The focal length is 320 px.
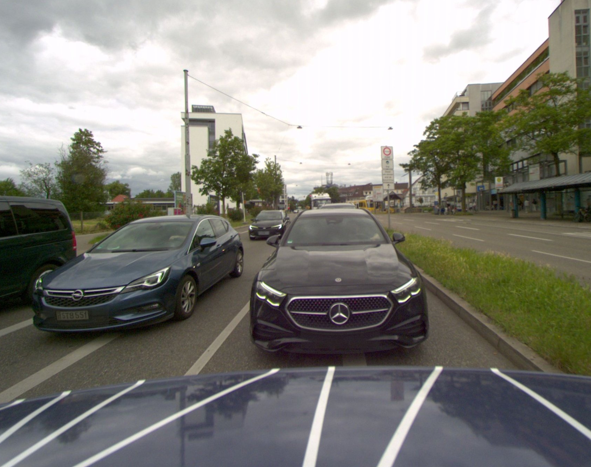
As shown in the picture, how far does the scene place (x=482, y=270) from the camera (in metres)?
5.42

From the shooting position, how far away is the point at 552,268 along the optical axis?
7.53 m

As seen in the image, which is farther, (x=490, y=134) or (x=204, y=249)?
(x=490, y=134)

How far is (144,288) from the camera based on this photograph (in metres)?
4.22

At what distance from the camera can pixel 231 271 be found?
6869mm

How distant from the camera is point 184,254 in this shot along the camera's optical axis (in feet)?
16.8

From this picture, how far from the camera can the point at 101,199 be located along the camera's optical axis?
5797 cm

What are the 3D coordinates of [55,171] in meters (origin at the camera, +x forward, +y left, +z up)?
(49.63, 33.83, 9.09)

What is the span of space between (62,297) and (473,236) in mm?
16509

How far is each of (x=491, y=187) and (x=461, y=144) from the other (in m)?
19.1

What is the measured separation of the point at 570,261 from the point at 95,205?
5847 centimetres

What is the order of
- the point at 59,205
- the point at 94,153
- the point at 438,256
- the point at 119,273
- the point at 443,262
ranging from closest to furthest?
the point at 119,273
the point at 443,262
the point at 438,256
the point at 59,205
the point at 94,153

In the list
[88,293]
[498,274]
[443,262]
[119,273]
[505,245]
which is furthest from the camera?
[505,245]

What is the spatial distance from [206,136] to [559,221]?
70.6 meters

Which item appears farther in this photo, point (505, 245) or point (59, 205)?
point (59, 205)

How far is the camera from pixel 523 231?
18087 mm

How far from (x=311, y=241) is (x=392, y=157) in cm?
995

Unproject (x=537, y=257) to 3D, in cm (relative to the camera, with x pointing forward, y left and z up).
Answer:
(928, -772, -76)

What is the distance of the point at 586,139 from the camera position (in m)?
20.8

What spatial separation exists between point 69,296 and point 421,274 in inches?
228

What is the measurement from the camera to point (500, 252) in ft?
34.0

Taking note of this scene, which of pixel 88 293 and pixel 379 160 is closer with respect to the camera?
pixel 88 293

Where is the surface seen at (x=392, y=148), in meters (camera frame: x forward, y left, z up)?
(13.79, -4.52, 3.86)
